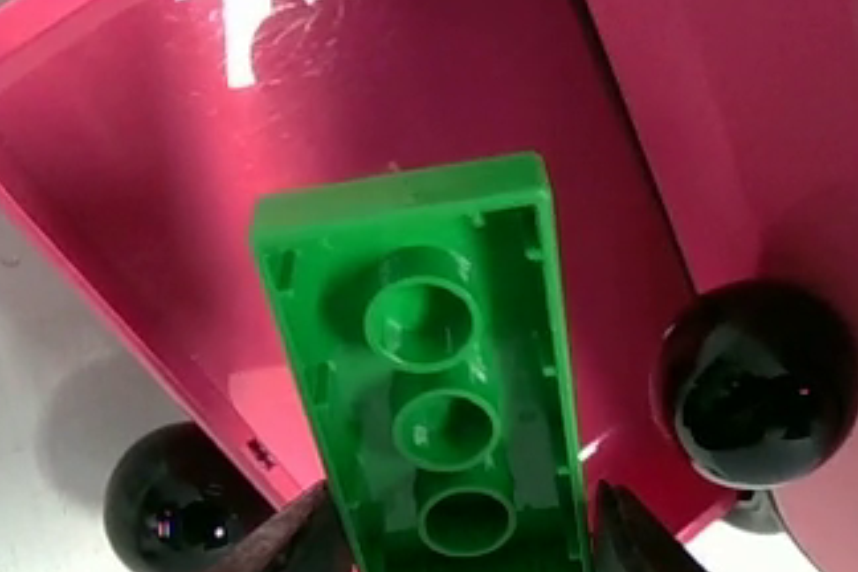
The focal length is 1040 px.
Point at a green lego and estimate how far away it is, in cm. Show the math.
Location: (411, 282)
Edges: (309, 411), (568, 370)
Span in pixels = √((568 − 309)² + (411 − 370)²) = 262 px
Physical span ≈ 3.0 cm
Depth = focal length × physical span / span in pixels = 1040 × 3.0 / 262 = 11.9 cm
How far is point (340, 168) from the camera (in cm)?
19.6
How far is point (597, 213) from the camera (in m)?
0.23
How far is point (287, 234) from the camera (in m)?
0.10
